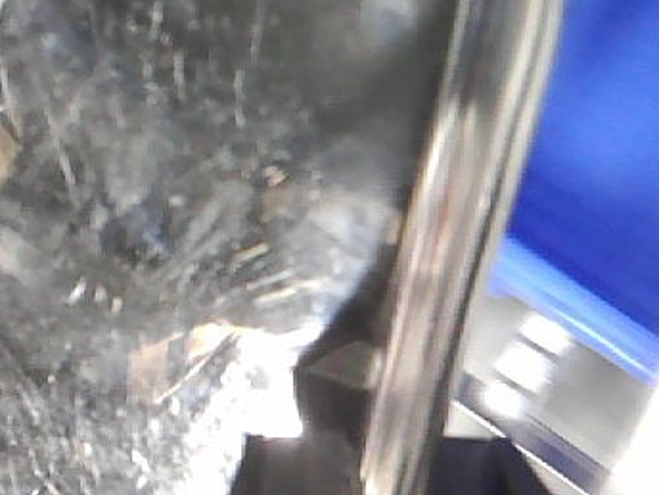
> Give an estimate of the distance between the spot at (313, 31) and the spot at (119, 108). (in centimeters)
3.1
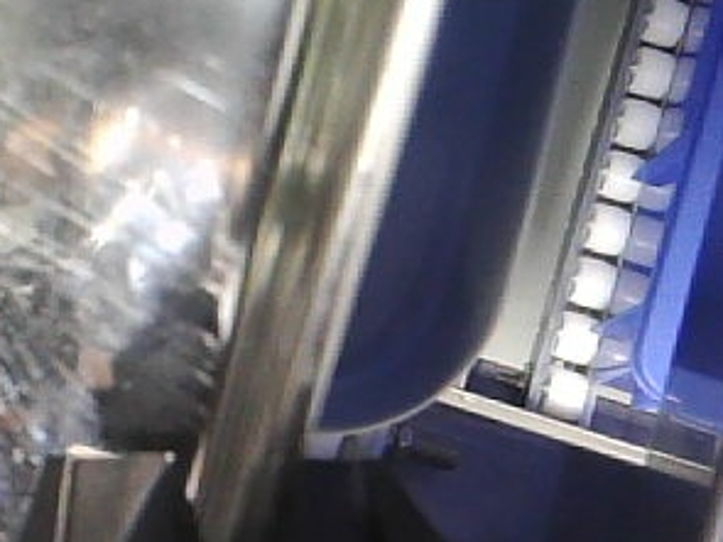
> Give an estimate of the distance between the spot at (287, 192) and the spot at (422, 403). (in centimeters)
8.2
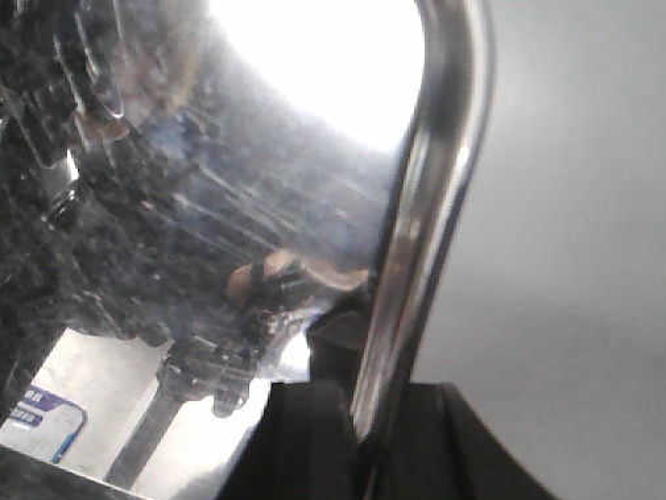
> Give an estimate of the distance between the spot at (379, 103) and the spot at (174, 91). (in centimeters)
5.0
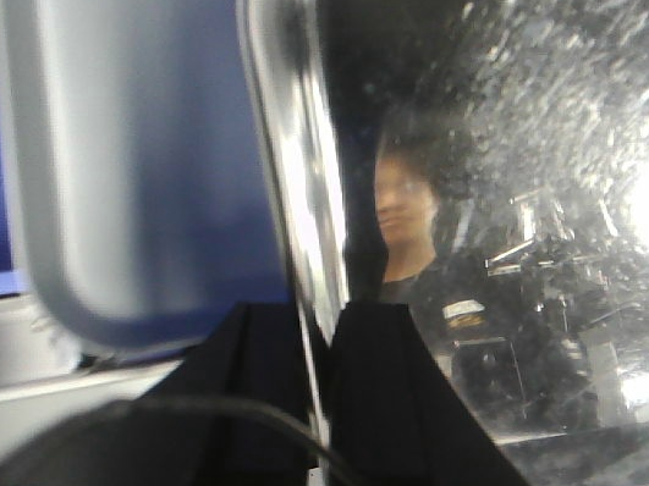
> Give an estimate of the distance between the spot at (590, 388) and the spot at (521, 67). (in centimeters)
8.3
